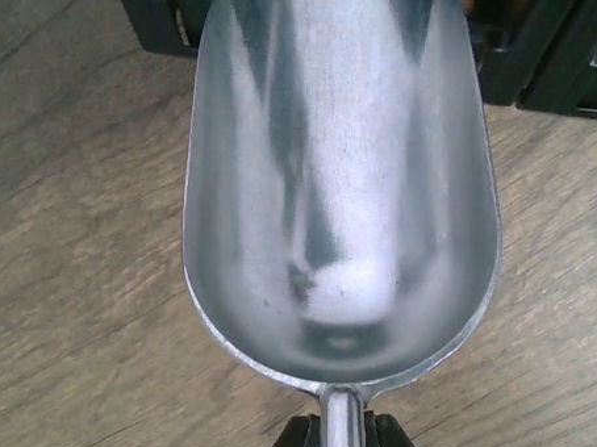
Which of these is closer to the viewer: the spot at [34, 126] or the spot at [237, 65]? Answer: The closer one is the spot at [237, 65].
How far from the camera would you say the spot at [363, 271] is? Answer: That's 9.8 centimetres.
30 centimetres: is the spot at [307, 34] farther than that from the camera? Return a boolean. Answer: false
